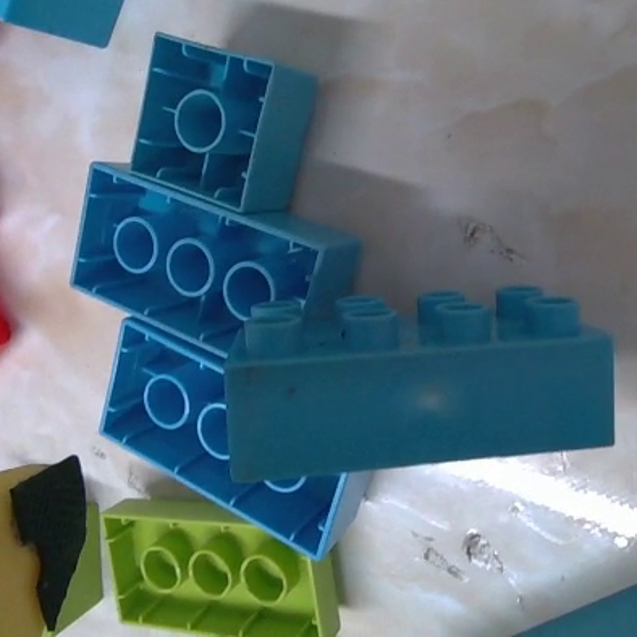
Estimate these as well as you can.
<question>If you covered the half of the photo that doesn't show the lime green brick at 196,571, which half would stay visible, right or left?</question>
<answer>left</answer>
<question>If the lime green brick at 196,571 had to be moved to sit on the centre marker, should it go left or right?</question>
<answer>right</answer>
